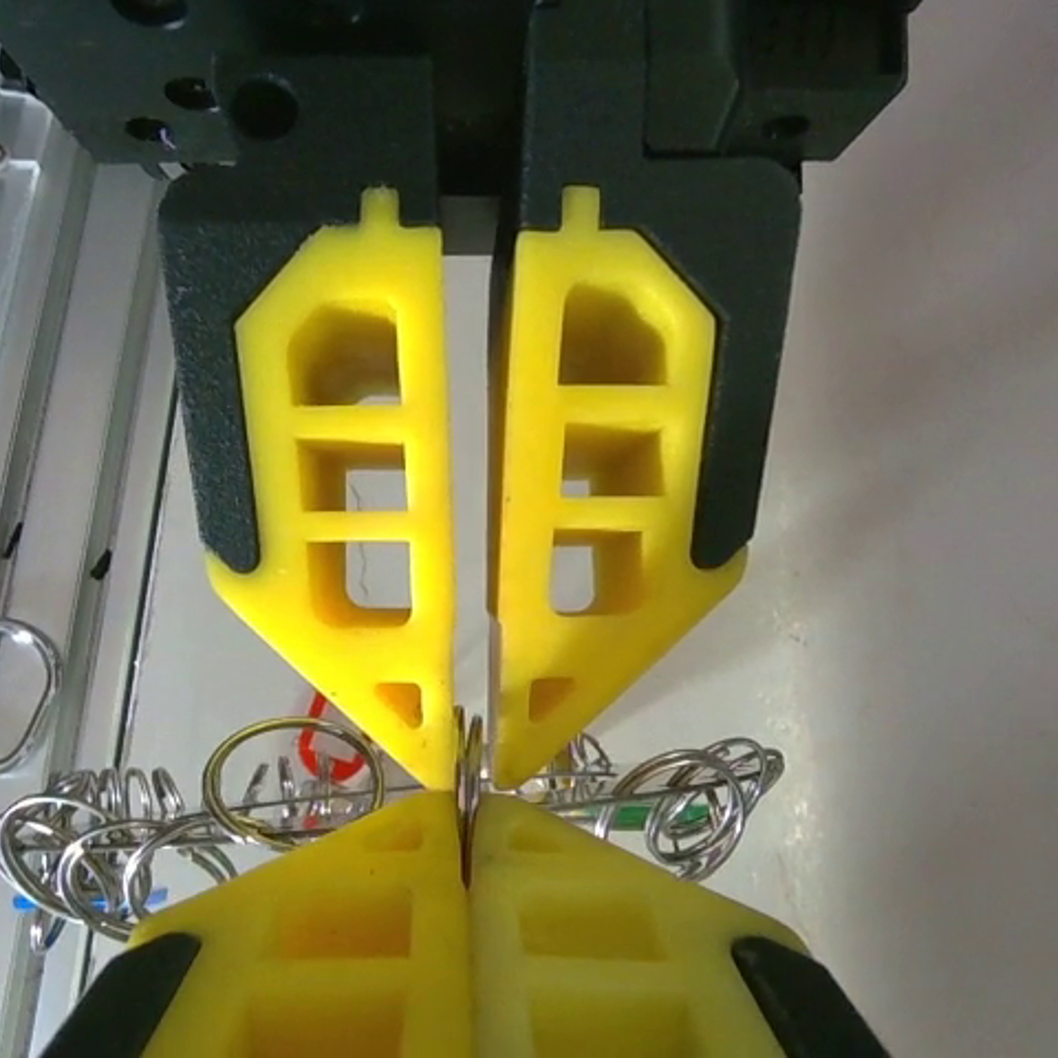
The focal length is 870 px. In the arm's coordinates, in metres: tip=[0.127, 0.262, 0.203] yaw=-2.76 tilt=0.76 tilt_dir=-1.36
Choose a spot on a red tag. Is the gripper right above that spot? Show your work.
Red tag: at (331, 757)
Where the gripper would land: (362, 798)
Error right in the picture ≈ -0.010 m
Error up in the picture ≈ 0.013 m
Picture right, in the arm's axes = (cos(yaw), sin(yaw)) = (cos(-2.76), sin(-2.76)) = (-0.928, -0.372)
Picture up, in the arm's axes = (-sin(yaw), cos(yaw)) = (0.372, -0.928)
Move = error right × picture right + error up × picture up = -0.010 × (-0.928, -0.372) + 0.013 × (0.372, -0.928) = (0.014, -0.008) m
New position = tip + move = (0.127, 0.262) + (0.014, -0.008) = (0.141, 0.254) m
Distance to move = √(0.014² + (-0.008)²) = 0.016 m
Lined up (within 0.02 m)? 0.016 < 0.02, so yes
